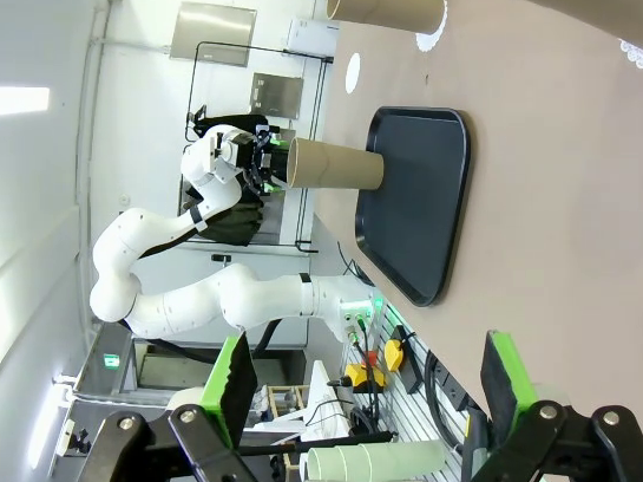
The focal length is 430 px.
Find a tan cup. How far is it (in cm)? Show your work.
Pixel: (316, 164)
Edges: (334, 187), (335, 146)
Apparent size = √((335 - 334)² + (187 - 146)²) = 41 px
Physical size ≈ 6.9 cm
Depth = focal length · physical size / apparent size = 430 · 6.9 / 41 = 72.4 cm
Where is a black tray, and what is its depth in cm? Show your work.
Pixel: (406, 220)
Edges: (397, 286), (425, 108)
Apparent size = √((425 - 397)² + (286 - 108)²) = 180 px
Physical size ≈ 26.6 cm
Depth = focal length · physical size / apparent size = 430 · 26.6 / 180 = 63.5 cm
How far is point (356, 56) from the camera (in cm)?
92.9
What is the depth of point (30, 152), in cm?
241.0
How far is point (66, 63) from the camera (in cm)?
276.8
